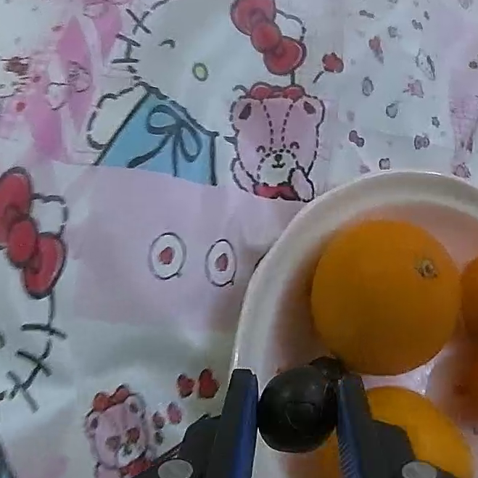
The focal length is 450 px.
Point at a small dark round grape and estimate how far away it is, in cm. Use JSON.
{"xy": [297, 403], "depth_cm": 11.0}
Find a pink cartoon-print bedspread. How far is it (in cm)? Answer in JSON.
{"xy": [104, 43], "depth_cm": 17.4}
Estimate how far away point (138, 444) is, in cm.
15.2
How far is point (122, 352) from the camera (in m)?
0.159
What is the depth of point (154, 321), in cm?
16.3
